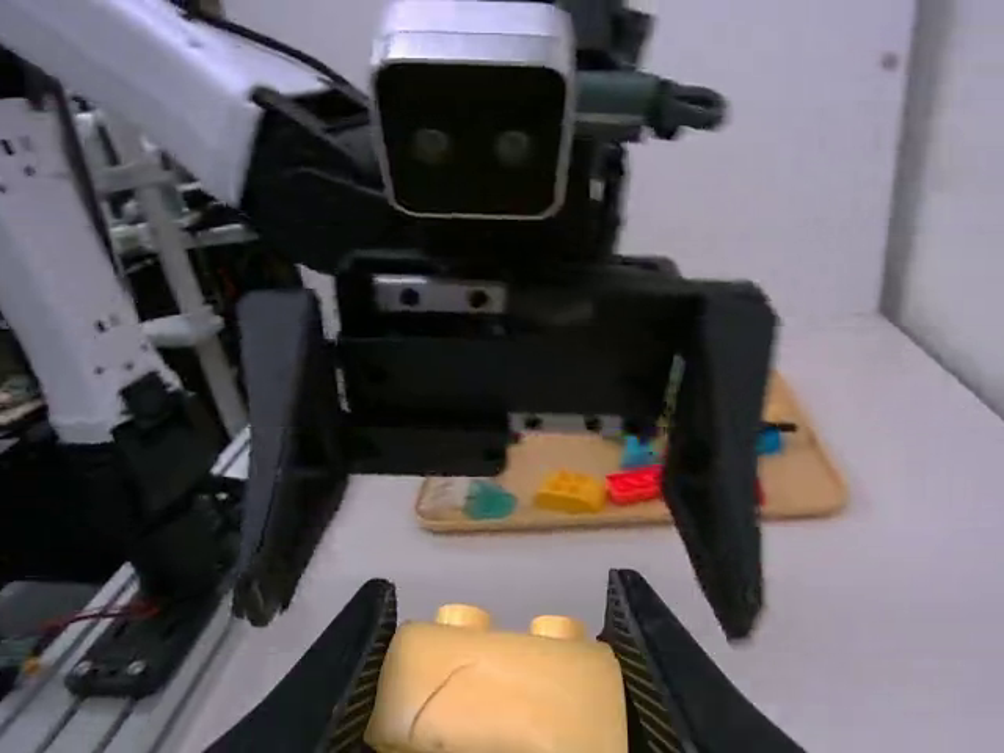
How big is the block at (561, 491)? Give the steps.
Real span ≈ 5.8 cm
Edge pixels: (537, 491), (603, 491)
Apparent span = 603 - 537 = 66 px
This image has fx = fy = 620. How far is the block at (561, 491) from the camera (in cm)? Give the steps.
Depth = focal length × real span / apparent span = 620 × 5.8 / 66 = 54.5 cm
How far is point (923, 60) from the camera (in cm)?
69.3
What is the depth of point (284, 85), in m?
0.249
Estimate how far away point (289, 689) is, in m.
0.061
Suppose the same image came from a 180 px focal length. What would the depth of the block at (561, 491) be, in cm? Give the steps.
Depth = focal length × real span / apparent span = 180 × 5.8 / 66 = 15.8 cm
